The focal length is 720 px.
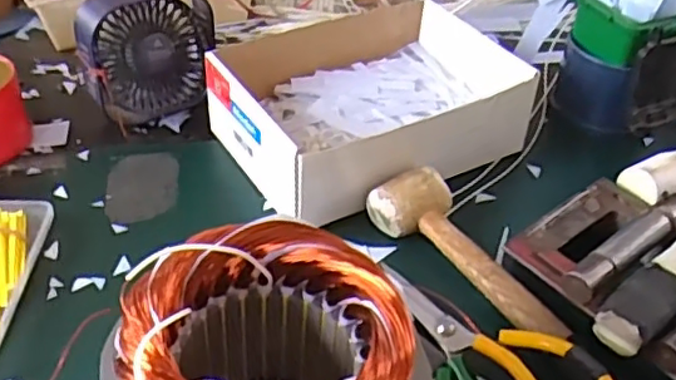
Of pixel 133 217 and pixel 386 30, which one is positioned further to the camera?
pixel 386 30

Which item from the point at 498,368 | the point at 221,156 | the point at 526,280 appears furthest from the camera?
the point at 221,156

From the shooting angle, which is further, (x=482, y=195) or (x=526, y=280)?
(x=482, y=195)

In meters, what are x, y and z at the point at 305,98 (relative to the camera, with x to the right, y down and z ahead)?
(-0.030, -0.084, 0.658)

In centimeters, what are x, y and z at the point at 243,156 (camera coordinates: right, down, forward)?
(-8.0, -2.9, 60.6)

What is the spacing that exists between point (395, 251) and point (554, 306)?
4.97 inches

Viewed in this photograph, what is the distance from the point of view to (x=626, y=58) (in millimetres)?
622

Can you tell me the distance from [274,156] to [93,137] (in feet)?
0.70

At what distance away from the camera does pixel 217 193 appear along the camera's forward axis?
0.60m

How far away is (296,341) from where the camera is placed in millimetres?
389

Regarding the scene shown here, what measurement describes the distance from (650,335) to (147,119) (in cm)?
47.1

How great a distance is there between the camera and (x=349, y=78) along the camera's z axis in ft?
2.23

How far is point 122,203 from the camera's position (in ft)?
1.93

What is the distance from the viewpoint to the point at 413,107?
0.65m

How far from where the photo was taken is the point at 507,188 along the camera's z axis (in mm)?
624

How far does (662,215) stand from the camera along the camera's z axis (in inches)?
20.54

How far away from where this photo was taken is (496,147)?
2.075ft

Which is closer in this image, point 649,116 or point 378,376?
point 378,376

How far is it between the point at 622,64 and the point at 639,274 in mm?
243

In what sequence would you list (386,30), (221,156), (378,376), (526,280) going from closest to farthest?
(378,376) < (526,280) < (221,156) < (386,30)

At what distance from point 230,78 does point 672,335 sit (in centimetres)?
37.6

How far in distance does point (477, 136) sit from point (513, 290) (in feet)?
0.53

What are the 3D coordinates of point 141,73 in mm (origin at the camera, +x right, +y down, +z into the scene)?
(-179, -106, 650)
